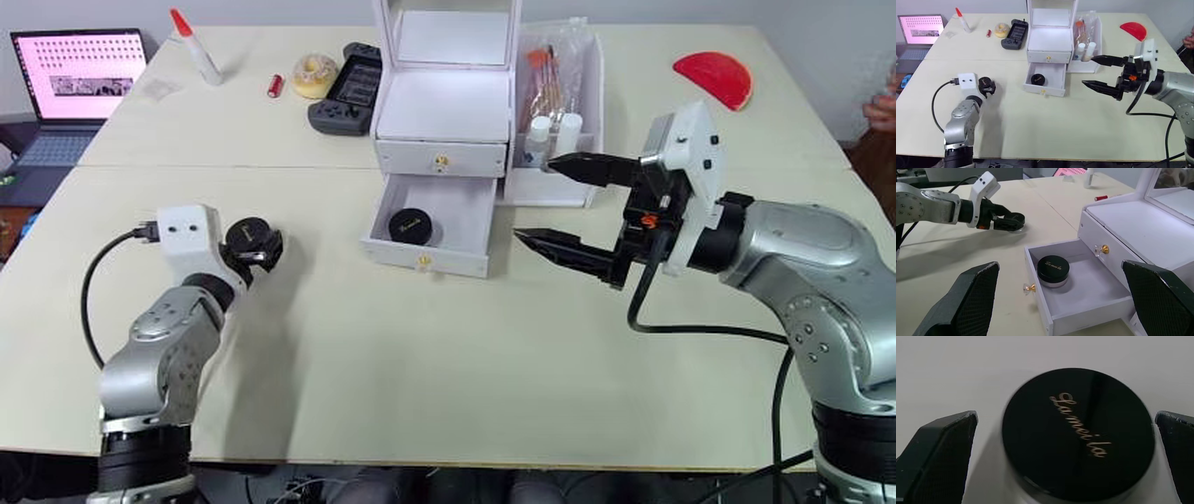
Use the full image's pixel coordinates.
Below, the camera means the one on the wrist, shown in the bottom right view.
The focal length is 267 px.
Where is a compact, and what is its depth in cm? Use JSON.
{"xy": [1078, 441], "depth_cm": 9.0}
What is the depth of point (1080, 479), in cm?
8.3
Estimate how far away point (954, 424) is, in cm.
7.9
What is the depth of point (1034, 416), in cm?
9.6
